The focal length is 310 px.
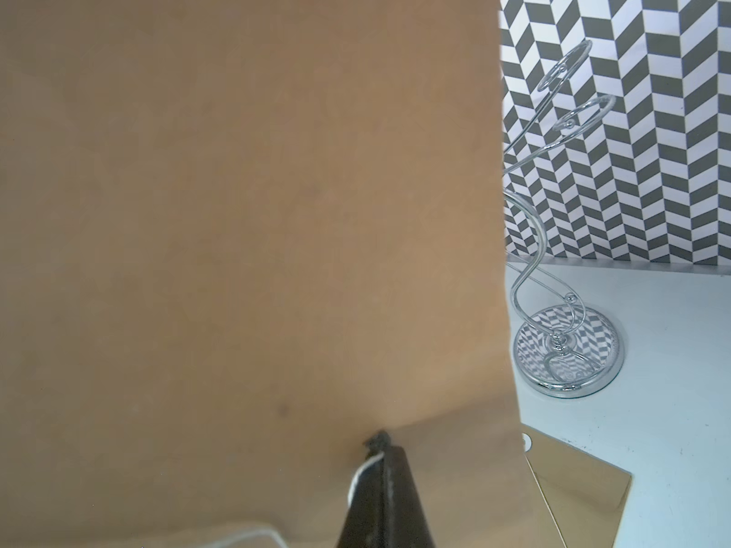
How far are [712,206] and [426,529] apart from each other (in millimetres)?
537

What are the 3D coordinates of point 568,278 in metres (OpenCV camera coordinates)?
(0.351, 0.007, 0.545)

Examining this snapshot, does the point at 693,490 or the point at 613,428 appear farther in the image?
the point at 613,428

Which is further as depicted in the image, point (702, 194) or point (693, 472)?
point (702, 194)

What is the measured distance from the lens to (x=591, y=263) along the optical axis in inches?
21.43

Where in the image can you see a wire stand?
(569, 351)

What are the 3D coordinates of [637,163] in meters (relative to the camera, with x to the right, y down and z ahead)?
(0.348, -0.132, 0.407)

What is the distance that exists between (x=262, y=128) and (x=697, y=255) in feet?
1.991

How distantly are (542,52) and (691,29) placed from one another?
0.131 meters

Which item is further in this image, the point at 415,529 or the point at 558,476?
the point at 558,476

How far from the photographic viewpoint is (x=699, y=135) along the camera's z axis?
1.139 ft

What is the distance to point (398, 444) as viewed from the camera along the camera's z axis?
0.279 feet

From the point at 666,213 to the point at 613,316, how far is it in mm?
144

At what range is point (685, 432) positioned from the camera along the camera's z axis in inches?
13.32

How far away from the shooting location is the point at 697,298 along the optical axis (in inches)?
16.26

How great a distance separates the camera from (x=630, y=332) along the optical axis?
0.432 m

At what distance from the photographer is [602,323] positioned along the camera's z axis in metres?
0.458

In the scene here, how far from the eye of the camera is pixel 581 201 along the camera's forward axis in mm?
493
